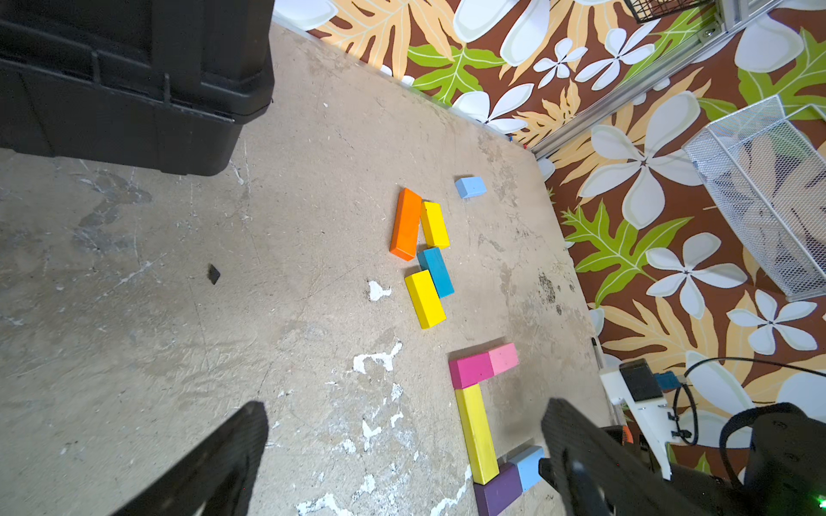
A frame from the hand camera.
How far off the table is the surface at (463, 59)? 6.2 centimeters
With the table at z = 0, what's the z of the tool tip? 17.8 centimeters
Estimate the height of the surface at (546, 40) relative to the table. 16.3 centimeters
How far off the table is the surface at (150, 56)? 11.5 centimeters
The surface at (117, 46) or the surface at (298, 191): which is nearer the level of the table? the surface at (298, 191)
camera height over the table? 26.4 centimeters
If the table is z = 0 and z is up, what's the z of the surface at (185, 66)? 12.1 centimeters
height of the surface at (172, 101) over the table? 10.1 centimeters
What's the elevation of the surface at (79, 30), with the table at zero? 11.5 centimeters
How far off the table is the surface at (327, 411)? 0.0 centimeters
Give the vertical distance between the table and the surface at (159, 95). 10.1 centimeters
